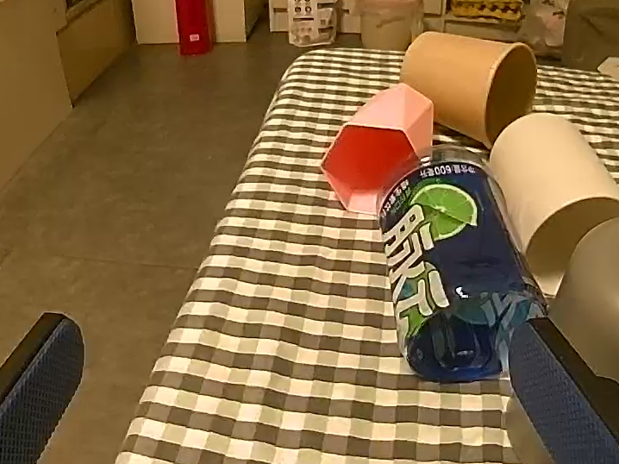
the blue bottle at pixel (465, 290) width, estimated:
5.8 cm
the blue bottle at pixel (465, 290) range from camera:
19.9 cm
